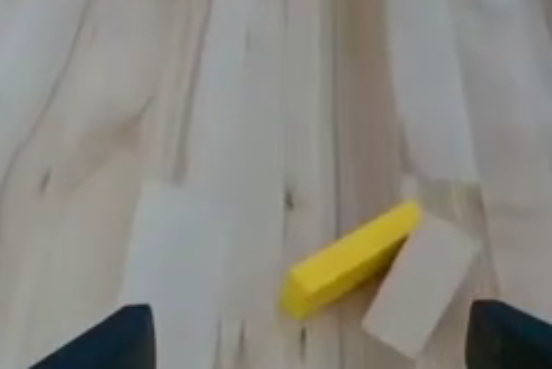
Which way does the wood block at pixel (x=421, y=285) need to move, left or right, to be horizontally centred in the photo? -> Left
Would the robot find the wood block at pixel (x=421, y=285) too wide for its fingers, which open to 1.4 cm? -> Yep
